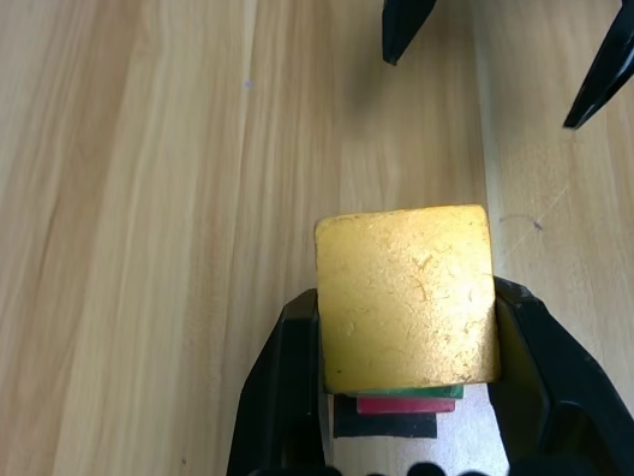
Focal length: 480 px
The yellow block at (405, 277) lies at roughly 0.115 m from the camera.
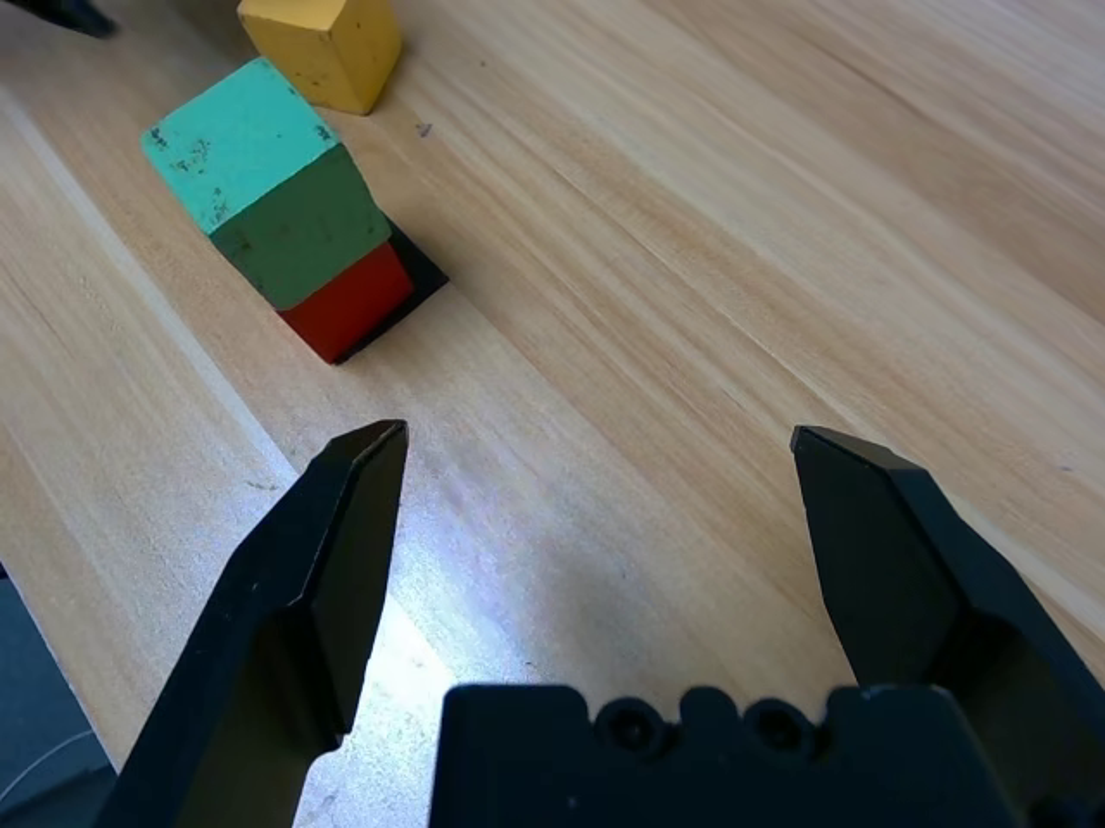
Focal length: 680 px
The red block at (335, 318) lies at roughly 0.213 m from the camera.
